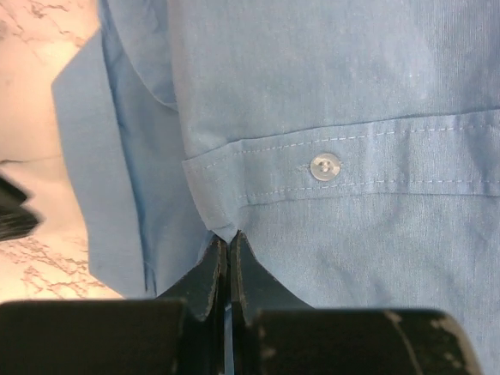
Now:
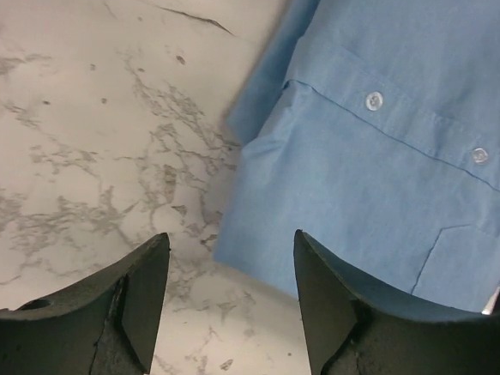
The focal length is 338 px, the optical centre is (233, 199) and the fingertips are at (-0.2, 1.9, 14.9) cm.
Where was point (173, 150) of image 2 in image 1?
[45, 287]
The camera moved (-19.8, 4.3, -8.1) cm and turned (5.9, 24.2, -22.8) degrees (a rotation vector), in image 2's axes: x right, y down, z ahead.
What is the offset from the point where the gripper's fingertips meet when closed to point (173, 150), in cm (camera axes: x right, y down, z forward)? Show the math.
Same point in image 1: (45, 287)
Lens distortion: small
Without the rotation = (45, 287) rotated by (-5.9, -24.2, 22.8) degrees = (-273, 217)
Disparity in x = -273 - 173 = -446 px
Pixels from centre = -273 - 233 = -506 px
Depth = (focal length * move right - pixels from centre * move ahead) / disparity = (338 * (-19.8) - (-506) * (-8.1)) / (-446) = (-6692.4 - 4098.6) / (-446) = -10791 / (-446) = 24.2 cm
Right of the camera = (x - centre x) * depth / focal length = (173 - 233) * 24.2 / 338 = -4.3 cm
Down from the camera = (y - centre y) * depth / focal length = (150 - 199) * 24.2 / 338 = -3.5 cm
Offset = (right, down, depth) - fingertips = (-4.3, -3.5, 24.2) - (-0.2, 1.9, 14.9) = (-4.1, -5.4, 9.3) cm
Is that point where the fingertips would close? no
